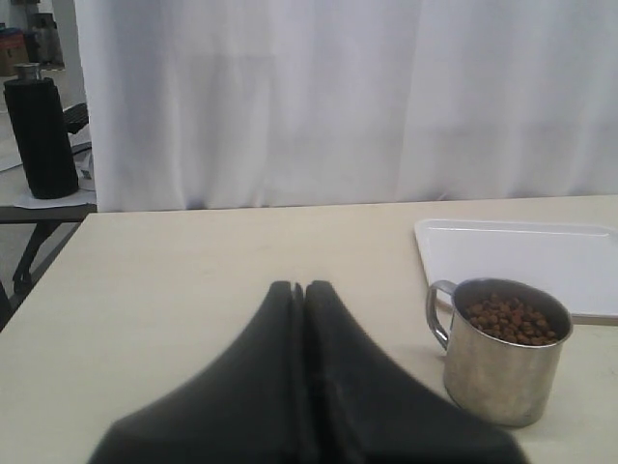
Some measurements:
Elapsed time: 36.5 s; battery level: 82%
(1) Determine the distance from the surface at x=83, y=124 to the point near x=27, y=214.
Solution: About 14.9 in.
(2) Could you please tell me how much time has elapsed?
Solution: 36.5 s
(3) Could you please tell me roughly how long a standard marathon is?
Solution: A standard marathon is about 42.2 kilometres long.
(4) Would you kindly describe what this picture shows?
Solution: A dark gripper reaches over a pale tabletop holding a metal cup of small brown pieces and a white tray, with a white curtain behind and a black bottle off to the left.
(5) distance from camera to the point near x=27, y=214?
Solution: About 28.2 in.
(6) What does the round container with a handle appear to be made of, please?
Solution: Shiny metal
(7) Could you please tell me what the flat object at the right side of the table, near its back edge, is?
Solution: A white tray
